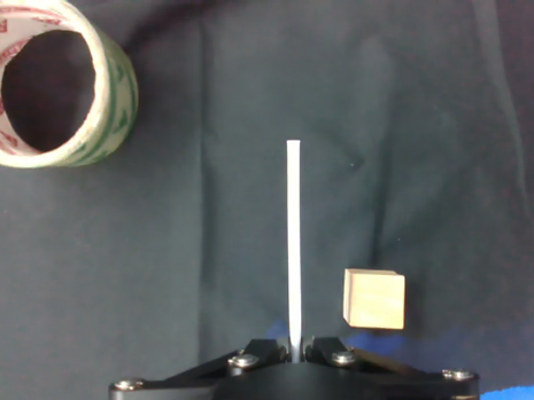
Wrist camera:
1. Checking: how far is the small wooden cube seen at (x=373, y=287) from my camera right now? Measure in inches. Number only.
11.4
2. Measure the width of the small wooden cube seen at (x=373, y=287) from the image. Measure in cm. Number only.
3.3
